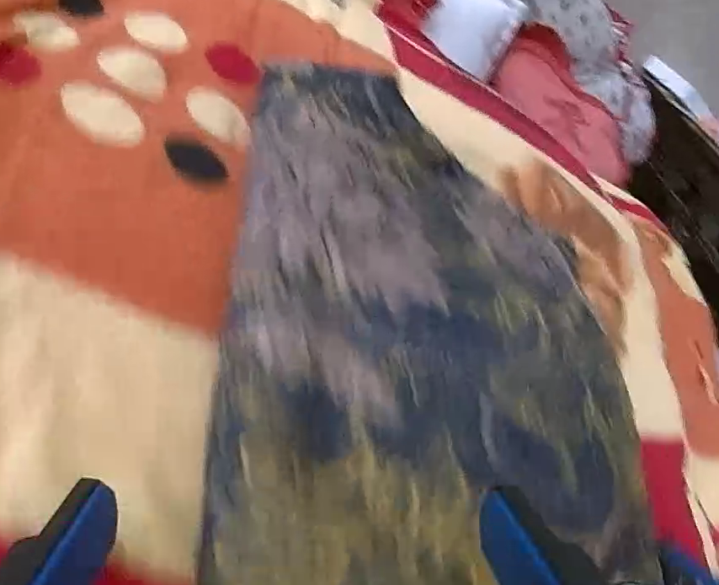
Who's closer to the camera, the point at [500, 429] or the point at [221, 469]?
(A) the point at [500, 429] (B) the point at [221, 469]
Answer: B
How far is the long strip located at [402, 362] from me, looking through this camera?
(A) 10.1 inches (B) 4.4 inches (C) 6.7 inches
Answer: C
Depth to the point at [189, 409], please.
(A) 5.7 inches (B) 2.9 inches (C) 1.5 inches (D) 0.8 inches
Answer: A
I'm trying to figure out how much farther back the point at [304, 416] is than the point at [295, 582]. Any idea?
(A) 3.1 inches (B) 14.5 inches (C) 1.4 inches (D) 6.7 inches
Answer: C
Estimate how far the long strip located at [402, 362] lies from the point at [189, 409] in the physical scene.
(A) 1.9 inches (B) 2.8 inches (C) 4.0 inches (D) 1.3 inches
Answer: B
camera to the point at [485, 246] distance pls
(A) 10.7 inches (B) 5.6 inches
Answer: A
